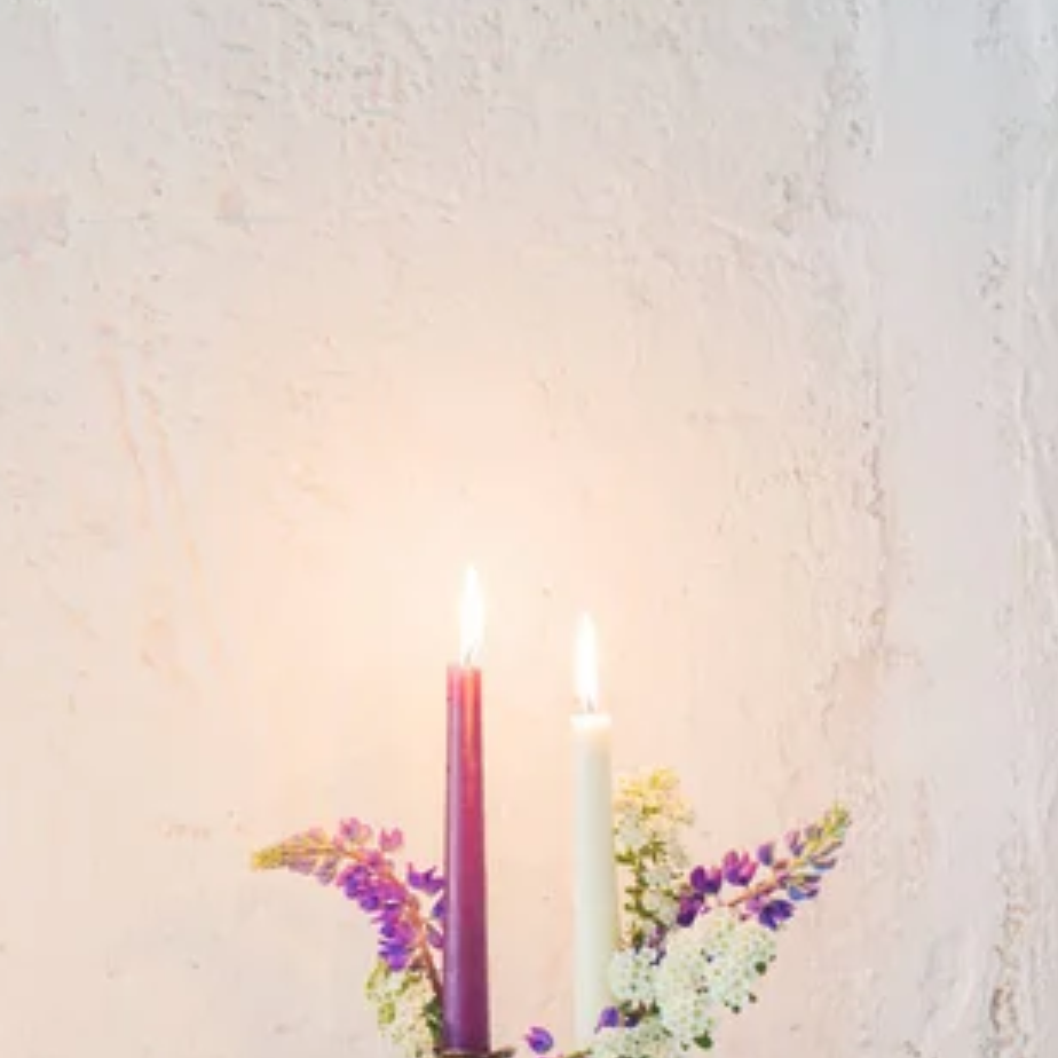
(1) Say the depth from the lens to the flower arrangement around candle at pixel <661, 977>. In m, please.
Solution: About 1.86 m from the camera.
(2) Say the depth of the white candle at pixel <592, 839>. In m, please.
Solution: About 1.88 m from the camera.
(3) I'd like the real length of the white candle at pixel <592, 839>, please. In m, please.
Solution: Approximately 0.19 m.
